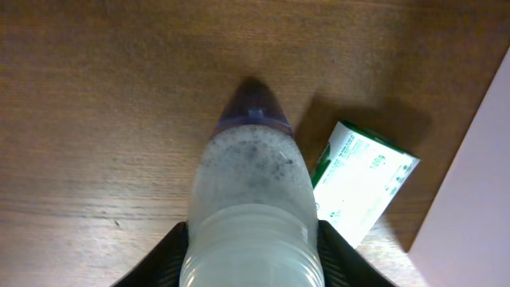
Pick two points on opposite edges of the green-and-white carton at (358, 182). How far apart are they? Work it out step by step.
True span ~ 5.6 cm
Edge pixels: (321, 156), (388, 204)
Span in pixels = sqrt((388 - 321)**2 + (204 - 156)**2) = 82 px
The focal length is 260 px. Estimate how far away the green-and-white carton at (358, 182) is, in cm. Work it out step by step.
Distance from the camera = focal length * true span / span in pixels = 260 * 5.6 / 82 = 17.8 cm
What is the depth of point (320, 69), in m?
0.171
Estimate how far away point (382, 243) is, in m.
0.220
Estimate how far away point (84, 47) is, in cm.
16.7
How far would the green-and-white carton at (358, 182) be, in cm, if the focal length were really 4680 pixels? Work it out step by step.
Distance from the camera = focal length * true span / span in pixels = 4680 * 5.6 / 82 = 319.6 cm
